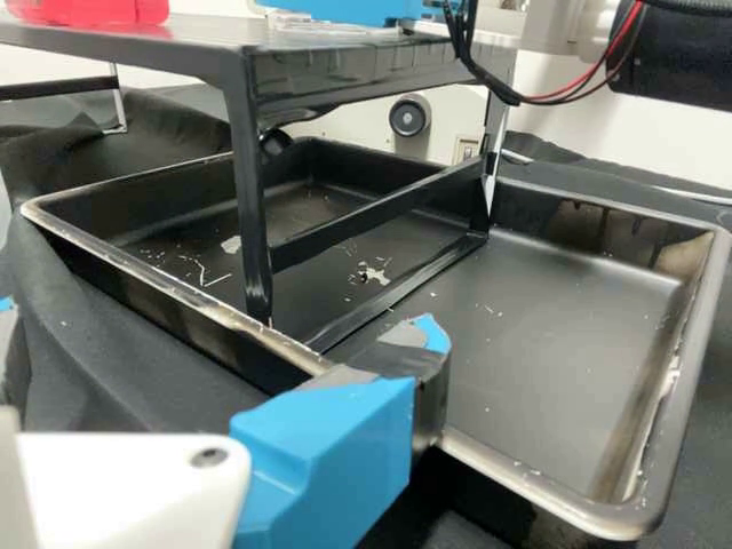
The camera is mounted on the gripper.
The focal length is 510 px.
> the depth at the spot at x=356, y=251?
roughly 38.0 centimeters
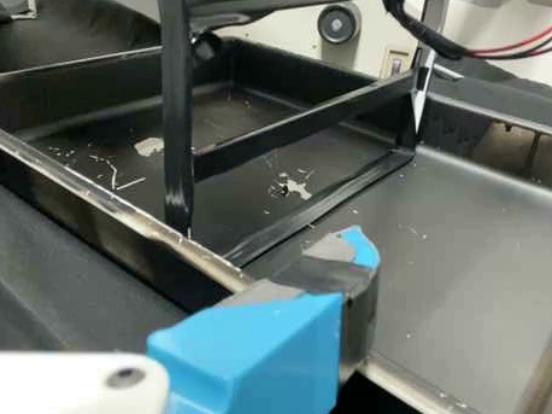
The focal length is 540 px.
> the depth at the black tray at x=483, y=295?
roughly 27.3 centimeters
